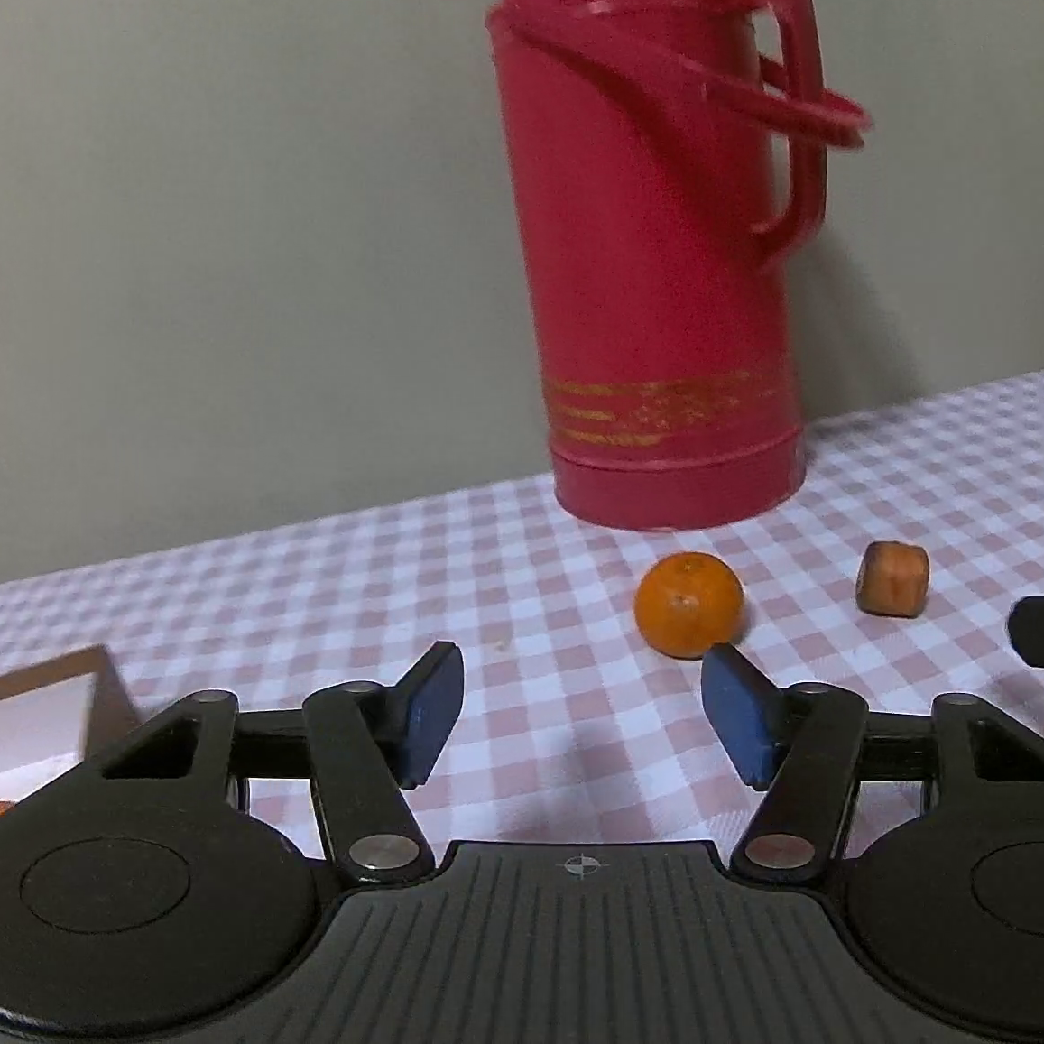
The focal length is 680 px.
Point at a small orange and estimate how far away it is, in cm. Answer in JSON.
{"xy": [690, 594], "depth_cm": 24.3}
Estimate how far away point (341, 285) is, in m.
0.426
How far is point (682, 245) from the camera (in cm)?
30.2
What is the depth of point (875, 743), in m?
0.089
